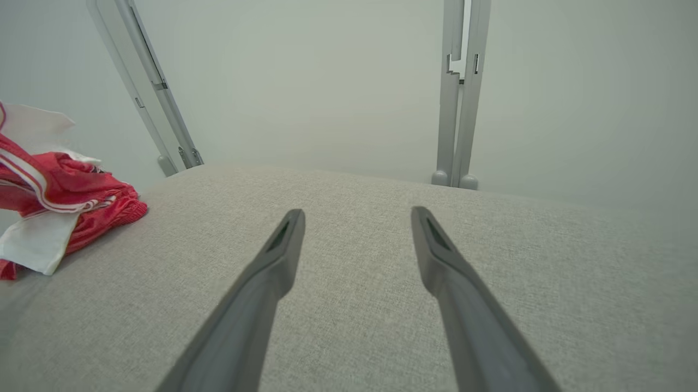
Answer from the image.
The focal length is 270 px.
Does the spot at <588, 24> sit beyond the 0.3 m mark from the camera? Write 1 for yes and 0 for no.
Answer:
1
Is the spot at <121, 127> nearer than 2 m to the camera or not? Write 1 for yes and 0 for no.
Answer:
1
Give the depth of the spot at <464, 172> relative to the camera. In m, please. Answer in a sentence.
Answer:
The distance from the camera to the spot at <464, 172> is 0.648 m.
